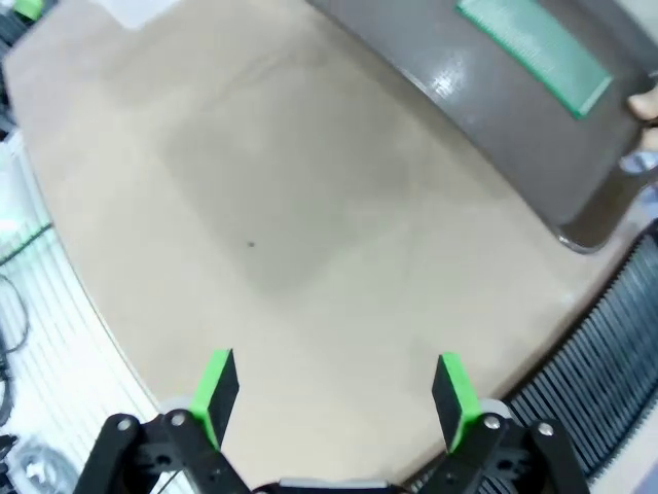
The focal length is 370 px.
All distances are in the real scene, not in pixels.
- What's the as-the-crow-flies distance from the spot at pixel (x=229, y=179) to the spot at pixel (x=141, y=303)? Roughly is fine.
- 161 mm
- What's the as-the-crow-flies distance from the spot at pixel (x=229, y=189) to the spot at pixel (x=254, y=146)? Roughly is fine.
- 53 mm
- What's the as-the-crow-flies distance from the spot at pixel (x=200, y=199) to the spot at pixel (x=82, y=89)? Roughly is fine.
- 270 mm
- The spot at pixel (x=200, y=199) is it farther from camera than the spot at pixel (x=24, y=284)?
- No
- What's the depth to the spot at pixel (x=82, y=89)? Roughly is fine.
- 393 mm
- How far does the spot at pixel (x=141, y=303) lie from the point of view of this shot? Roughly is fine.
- 353 mm
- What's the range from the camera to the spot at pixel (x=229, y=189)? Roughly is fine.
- 367 mm
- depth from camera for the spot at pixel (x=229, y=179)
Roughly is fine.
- 368 mm
